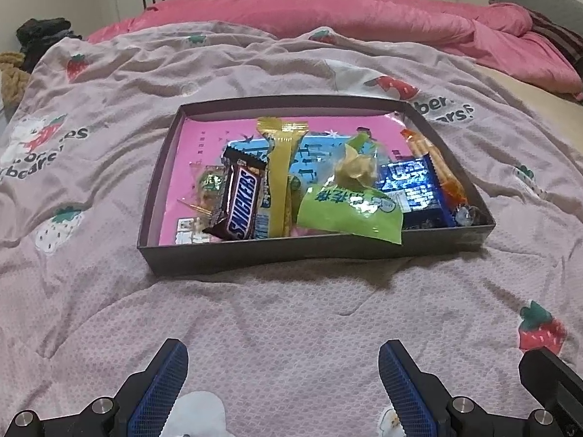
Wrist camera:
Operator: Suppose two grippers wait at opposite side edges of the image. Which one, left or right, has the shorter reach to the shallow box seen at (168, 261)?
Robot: Left.
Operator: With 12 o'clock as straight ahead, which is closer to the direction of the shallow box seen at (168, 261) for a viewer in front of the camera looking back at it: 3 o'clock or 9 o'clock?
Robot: 3 o'clock.
